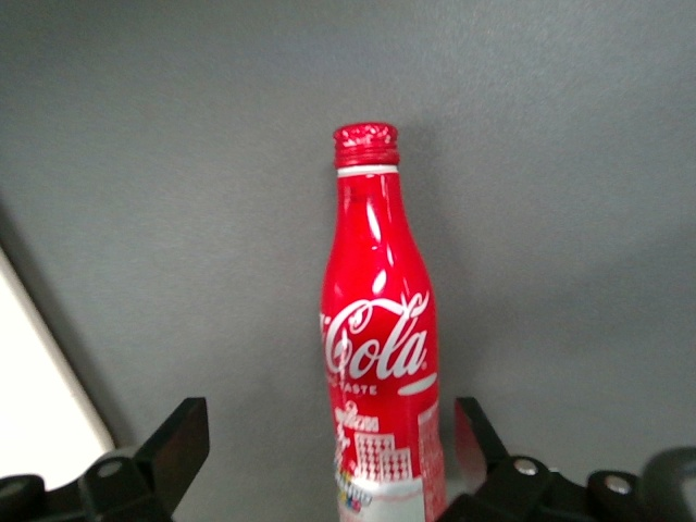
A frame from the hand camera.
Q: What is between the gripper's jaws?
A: A red Coca-Cola bottle
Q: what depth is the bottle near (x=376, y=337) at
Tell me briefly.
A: 153 millimetres from the camera.
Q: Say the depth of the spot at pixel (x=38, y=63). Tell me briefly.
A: It's roughly 222 millimetres from the lens.
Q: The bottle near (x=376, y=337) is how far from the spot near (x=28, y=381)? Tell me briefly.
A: I get 217 millimetres.
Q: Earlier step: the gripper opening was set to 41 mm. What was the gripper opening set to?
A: The gripper opening was set to 41 mm.
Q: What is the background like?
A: It is a plain, lightly textured grey surface.
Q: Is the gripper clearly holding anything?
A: No, its jaws are open and it isn't clearly gripping anything.
